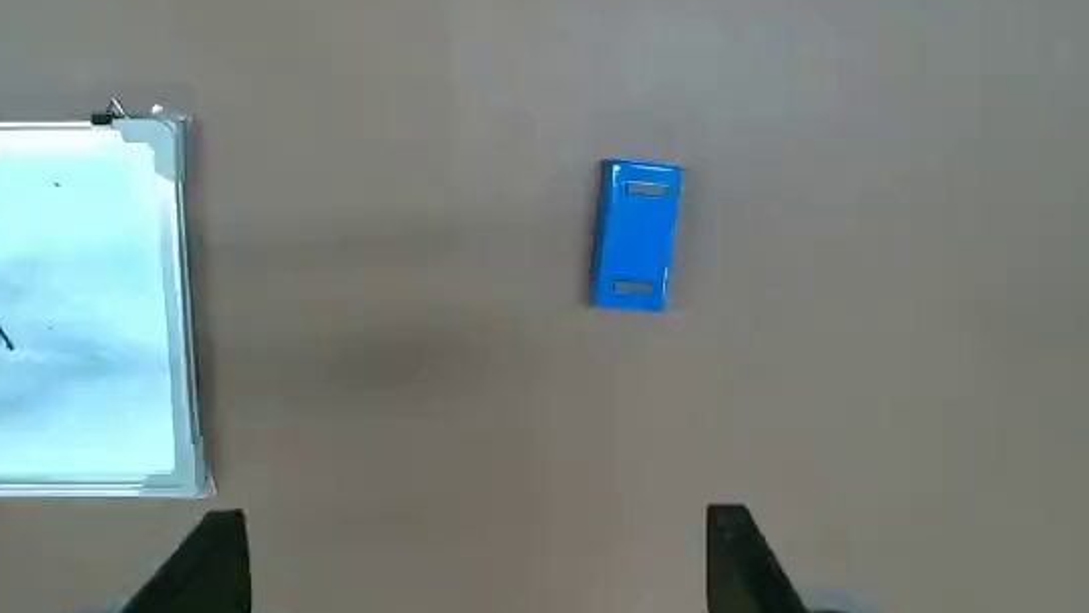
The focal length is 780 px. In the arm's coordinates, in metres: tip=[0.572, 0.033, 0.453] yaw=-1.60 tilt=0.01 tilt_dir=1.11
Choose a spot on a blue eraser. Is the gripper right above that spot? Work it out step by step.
Blue eraser: pixel (637, 189)
Going straight down, the gripper lands at: (523, 245)
Error right in the picture ≈ 0.083 m
Error up in the picture ≈ 0.043 m
Picture right, in the arm's axes = (cos(yaw), sin(yaw)) = (cos(-1.60), sin(-1.60)) = (-0.029, -1.000)
Picture up, in the arm's axes = (-sin(yaw), cos(yaw)) = (1.000, -0.029)
Move = error right * picture right + error up * picture up = 0.083 * (-0.029, -1.000) + 0.043 * (1.000, -0.029) = (0.041, -0.084) m
New position = tip + move = (0.572, 0.033) + (0.041, -0.084) = (0.613, -0.051) m
Length of the move = sqrt(0.041^2 + (-0.084)^2) = 0.093 m
Lined up (within 0.02 m)? 0.093 >= 0.02, so no
